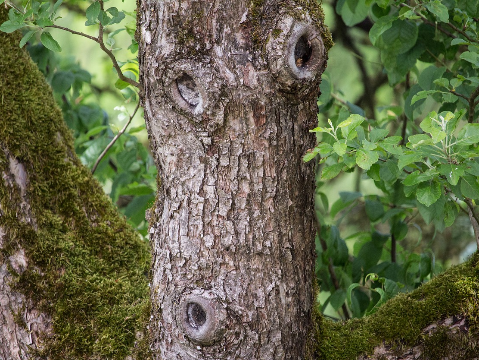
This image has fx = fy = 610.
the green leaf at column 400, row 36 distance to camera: 104.9 cm.
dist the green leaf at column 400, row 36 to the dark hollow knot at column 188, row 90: 46.6 cm.
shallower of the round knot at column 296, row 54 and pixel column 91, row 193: The round knot at column 296, row 54.
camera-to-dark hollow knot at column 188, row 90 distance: 75.9 cm.
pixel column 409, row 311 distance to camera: 86.1 cm.
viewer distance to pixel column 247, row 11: 75.0 cm.
